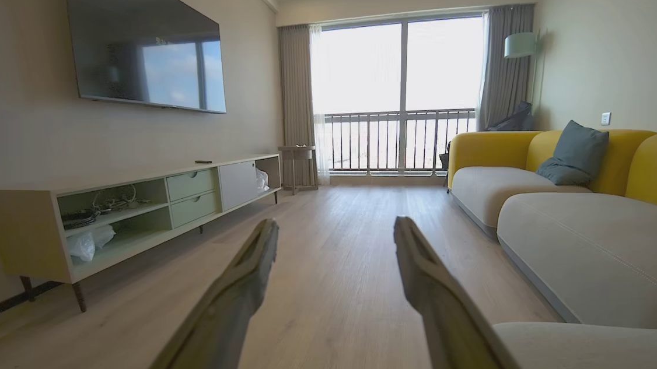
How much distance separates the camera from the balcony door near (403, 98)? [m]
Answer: 3.47
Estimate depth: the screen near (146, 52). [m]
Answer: 1.66
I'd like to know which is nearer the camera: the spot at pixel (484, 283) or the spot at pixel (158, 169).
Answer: spot at pixel (484, 283)
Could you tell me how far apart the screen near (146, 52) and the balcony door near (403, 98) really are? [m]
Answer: 2.69
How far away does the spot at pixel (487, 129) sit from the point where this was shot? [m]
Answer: 3.05
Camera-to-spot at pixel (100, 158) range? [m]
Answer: 1.50
